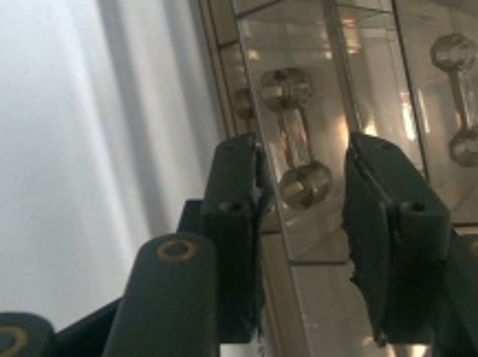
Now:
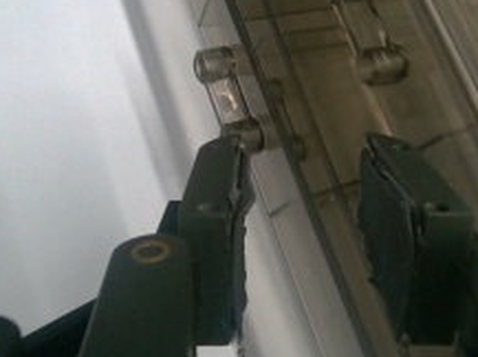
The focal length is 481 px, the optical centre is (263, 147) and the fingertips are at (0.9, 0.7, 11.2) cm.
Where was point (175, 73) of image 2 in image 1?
[145, 76]
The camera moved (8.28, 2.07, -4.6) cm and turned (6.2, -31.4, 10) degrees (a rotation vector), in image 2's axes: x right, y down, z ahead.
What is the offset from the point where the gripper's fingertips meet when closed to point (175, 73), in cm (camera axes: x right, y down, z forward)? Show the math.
In image 1: (145, 76)
Lens distortion: small
Without the rotation = (145, 76) rotated by (-6.2, 31.4, -10) degrees = (408, 127)
Parallax in x = 408 - 175 = 233 px
Pixels from centre = 408 - 263 = 145 px
Depth = (focal length * move right - pixels from centre * move ahead) / parallax = (481 * 8.28 - 145 * (-4.6)) / 233 = (3982.68 - (-667)) / 233 = 4649.68 / 233 = 20.0 cm
Right of the camera = (x - centre x) * depth / focal length = (175 - 263) * 20.0 / 481 = -3.7 cm
Down from the camera = (y - centre y) * depth / focal length = (73 - 147) * 20.0 / 481 = -3.1 cm
Offset = (right, down, depth) - fingertips = (-3.7, -3.1, 20.0) - (0.9, 0.7, 11.2) = (-4.6, -3.8, 8.8) cm
Between the fingers? no
